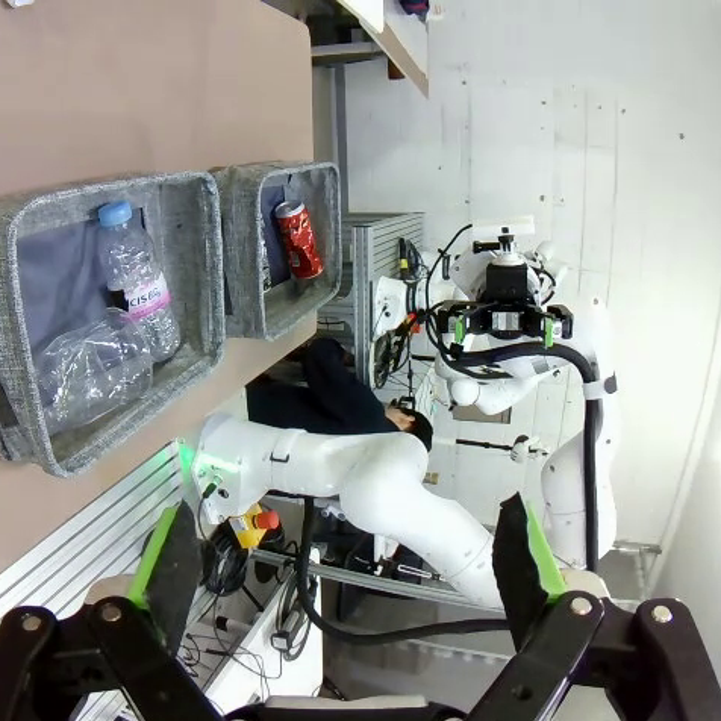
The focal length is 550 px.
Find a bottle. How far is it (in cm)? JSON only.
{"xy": [131, 261], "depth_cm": 50.4}
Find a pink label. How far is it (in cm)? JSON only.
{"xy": [150, 296], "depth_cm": 52.3}
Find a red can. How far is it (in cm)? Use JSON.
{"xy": [291, 215], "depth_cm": 82.9}
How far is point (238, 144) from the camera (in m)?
0.731
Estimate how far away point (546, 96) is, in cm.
287.7
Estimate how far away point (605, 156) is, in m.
2.851
